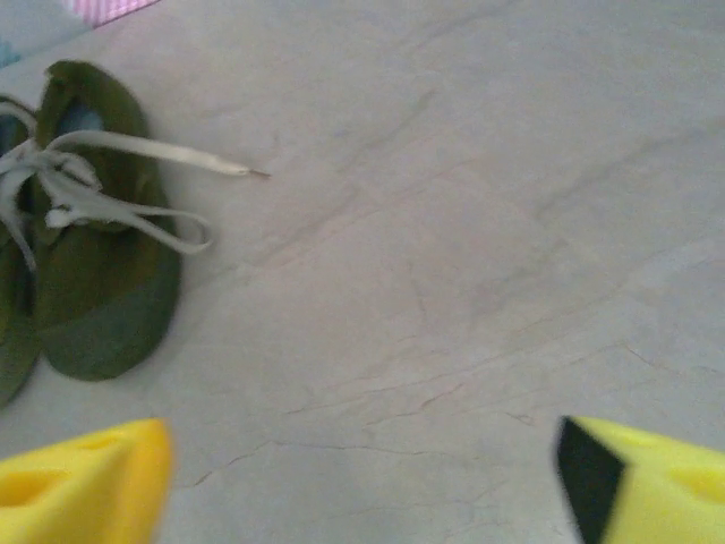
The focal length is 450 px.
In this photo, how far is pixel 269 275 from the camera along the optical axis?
302 mm

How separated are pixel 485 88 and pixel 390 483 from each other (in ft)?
0.88

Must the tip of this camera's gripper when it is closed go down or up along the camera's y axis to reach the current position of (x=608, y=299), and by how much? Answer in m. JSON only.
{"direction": "up", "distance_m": 0.021}

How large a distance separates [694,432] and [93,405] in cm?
35.0

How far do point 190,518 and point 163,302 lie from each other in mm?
131

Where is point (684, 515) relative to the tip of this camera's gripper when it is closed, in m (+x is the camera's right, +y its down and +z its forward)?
(0.042, -0.003, -0.034)

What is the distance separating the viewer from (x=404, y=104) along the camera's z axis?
330 mm

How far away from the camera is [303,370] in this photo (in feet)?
0.89

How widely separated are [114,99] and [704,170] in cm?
41.4

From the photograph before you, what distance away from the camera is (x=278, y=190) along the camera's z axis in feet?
1.08

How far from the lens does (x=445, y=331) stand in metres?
0.26

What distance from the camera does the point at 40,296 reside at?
0.29m

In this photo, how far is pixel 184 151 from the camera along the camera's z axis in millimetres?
337

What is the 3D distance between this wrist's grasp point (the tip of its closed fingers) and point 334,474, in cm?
16.9

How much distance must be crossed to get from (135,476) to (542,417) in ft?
0.68

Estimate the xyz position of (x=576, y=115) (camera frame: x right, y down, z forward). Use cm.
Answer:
(14.5, -10.5, 29.3)

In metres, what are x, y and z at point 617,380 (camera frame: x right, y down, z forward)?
(0.135, 0.055, 0.228)

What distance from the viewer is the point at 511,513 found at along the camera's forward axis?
217 mm

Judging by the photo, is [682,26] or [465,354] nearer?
[465,354]

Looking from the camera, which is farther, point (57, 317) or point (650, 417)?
point (57, 317)

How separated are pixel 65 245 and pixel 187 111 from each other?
6.29 inches

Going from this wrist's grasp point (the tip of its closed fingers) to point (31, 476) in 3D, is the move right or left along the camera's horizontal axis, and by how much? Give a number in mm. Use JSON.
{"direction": "left", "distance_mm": 54}

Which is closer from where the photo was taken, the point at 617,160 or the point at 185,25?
the point at 617,160

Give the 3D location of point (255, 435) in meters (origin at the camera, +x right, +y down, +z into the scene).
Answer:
(-0.060, 0.096, 0.263)

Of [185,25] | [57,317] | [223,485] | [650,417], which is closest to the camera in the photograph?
[650,417]

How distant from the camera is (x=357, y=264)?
0.29 m

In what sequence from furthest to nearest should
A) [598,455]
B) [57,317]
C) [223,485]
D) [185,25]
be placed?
[185,25]
[57,317]
[223,485]
[598,455]
